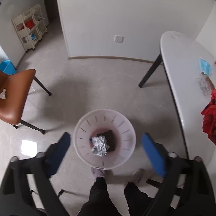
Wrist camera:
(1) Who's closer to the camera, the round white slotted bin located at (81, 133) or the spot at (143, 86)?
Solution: round white slotted bin located at (81, 133)
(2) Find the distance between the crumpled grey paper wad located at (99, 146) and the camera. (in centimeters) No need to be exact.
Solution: 54
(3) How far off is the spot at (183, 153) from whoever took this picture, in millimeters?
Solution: 881
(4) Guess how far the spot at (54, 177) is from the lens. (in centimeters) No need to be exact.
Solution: 71
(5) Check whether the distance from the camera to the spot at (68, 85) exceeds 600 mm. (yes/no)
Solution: Yes
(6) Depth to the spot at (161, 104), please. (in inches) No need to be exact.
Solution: 43
